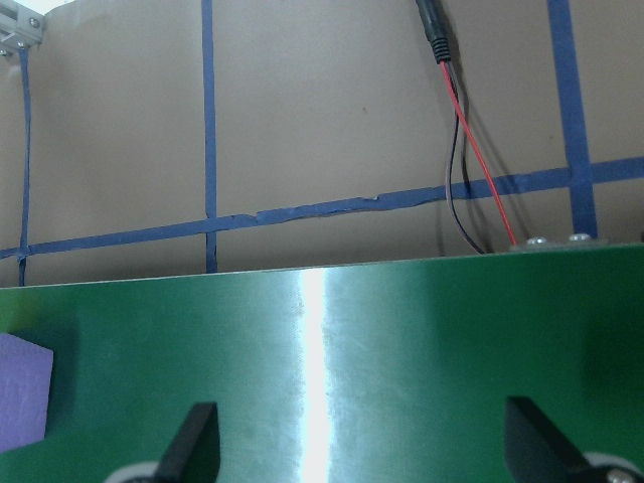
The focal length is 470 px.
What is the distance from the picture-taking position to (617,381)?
15.7 cm

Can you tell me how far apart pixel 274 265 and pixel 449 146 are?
0.445 ft

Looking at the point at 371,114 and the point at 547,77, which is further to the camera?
the point at 371,114

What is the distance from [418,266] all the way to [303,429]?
9.2 cm

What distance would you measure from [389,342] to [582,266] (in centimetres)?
8.0

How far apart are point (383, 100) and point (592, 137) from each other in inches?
4.57

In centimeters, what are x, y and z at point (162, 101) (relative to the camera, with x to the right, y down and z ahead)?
(-13.4, -11.5, 38.1)

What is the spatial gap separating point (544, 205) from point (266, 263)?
0.574ft

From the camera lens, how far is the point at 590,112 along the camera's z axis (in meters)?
0.230

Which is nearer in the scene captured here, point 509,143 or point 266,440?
point 266,440

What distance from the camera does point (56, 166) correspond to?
1.461ft

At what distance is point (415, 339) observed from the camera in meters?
0.193

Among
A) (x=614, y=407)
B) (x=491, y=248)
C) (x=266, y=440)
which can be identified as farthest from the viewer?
(x=491, y=248)

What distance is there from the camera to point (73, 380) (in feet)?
0.970

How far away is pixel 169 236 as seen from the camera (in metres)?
0.363

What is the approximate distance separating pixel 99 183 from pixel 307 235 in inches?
8.81

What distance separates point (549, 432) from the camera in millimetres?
122

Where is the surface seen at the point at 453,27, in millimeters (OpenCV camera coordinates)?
(73, -122, 267)

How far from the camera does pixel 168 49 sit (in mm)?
382

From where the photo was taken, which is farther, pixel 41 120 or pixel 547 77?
pixel 41 120

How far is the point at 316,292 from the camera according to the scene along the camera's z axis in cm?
21.7

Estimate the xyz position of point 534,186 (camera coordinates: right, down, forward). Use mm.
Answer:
(107, -28, 239)

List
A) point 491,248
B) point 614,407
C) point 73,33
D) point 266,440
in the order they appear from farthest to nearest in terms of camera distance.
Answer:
point 73,33 → point 491,248 → point 266,440 → point 614,407
